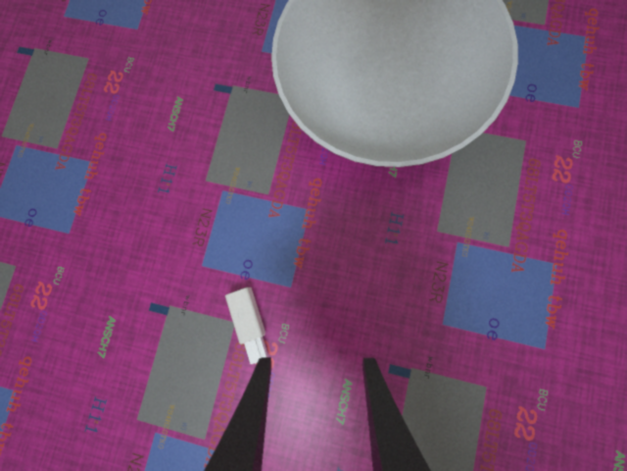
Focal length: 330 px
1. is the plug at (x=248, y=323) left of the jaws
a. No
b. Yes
b
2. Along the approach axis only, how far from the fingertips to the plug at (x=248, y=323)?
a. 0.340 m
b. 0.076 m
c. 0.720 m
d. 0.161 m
b
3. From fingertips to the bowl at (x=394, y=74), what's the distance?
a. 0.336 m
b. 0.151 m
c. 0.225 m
c
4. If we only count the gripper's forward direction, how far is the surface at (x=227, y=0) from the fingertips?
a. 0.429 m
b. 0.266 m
b
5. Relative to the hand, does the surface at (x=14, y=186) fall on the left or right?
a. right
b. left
b
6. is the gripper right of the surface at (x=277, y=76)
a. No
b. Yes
b
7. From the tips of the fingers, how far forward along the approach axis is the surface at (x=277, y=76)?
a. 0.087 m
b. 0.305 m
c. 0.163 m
c
